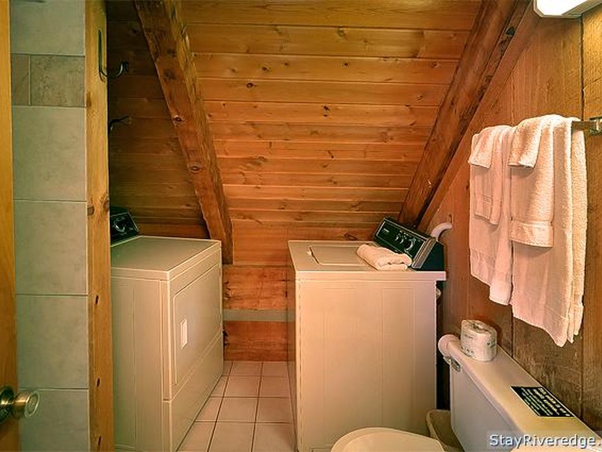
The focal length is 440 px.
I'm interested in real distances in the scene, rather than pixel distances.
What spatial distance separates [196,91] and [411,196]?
139cm

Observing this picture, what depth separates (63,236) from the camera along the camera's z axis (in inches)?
55.0

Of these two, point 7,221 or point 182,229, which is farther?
point 182,229

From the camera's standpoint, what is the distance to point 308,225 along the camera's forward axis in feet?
9.87

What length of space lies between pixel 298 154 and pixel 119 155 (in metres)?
1.00

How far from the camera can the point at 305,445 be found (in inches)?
83.2

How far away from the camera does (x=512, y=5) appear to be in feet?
4.98

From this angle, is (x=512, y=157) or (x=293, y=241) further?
(x=293, y=241)

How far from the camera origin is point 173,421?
206 centimetres

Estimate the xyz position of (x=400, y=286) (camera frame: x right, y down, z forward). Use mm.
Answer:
(485, 296, 2110)

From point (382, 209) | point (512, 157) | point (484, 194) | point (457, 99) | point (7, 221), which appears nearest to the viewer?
point (7, 221)

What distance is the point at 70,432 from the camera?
4.73ft

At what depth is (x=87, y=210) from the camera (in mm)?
1406

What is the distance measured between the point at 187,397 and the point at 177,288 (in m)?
0.61

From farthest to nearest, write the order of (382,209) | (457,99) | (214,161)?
(382,209)
(214,161)
(457,99)

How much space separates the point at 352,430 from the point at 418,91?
1.66m

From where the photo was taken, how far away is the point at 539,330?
147cm

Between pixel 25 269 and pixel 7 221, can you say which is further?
pixel 25 269

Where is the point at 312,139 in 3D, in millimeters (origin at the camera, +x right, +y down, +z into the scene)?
(63, -460, 2322)

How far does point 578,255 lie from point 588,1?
0.69 metres

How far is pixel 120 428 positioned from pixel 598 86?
2286mm

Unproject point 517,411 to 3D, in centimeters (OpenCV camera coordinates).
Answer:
(63, 54, 127)

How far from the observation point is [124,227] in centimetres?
274
